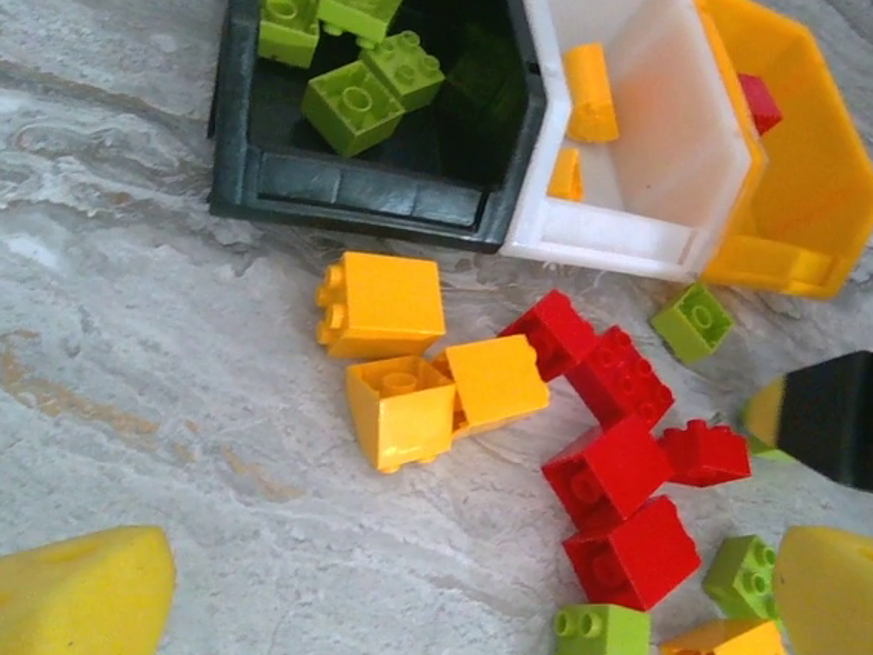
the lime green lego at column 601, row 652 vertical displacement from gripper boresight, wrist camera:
12.2 cm down
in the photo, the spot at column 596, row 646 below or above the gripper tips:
below
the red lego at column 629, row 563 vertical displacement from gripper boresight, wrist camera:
10.7 cm down
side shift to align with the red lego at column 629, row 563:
6.1 cm to the right
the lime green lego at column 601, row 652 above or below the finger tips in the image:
below
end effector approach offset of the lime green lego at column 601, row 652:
7.5 cm
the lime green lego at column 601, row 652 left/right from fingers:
4.7 cm to the right
